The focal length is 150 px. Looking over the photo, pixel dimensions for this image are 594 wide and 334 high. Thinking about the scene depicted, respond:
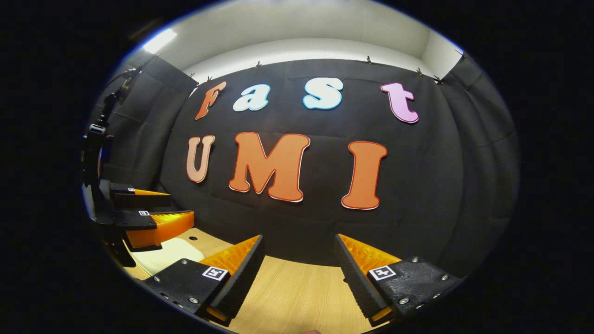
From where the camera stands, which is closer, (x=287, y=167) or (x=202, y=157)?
(x=287, y=167)

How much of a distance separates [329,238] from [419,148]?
1.848ft

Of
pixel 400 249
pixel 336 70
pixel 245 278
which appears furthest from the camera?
pixel 336 70

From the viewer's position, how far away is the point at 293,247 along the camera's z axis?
22.90 inches

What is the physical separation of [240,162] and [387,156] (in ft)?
2.05

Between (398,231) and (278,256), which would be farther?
(278,256)

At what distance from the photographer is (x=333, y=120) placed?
1.824 feet

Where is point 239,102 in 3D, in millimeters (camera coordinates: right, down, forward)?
(-357, -459, 734)

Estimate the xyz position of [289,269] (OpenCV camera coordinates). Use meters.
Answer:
(-0.048, 0.509, 0.531)

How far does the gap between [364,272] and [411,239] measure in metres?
0.63

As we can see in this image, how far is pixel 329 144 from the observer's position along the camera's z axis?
54.9 cm

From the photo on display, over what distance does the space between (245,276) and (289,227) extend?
534mm

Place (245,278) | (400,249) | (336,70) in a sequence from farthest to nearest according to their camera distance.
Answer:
(336,70) → (400,249) → (245,278)

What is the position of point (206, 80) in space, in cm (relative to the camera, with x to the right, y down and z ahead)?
(-96.3, -104.7, 100.4)

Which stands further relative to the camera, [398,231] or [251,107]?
[251,107]

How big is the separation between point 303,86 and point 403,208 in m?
0.77

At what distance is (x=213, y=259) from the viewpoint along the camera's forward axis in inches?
3.19

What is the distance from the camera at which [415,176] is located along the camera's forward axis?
455mm

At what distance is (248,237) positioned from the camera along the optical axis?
2.060 feet

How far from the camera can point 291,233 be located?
0.58 m

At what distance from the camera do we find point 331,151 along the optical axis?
0.54m

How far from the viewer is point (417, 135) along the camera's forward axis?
1.504ft

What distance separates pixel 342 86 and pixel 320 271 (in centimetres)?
97.7
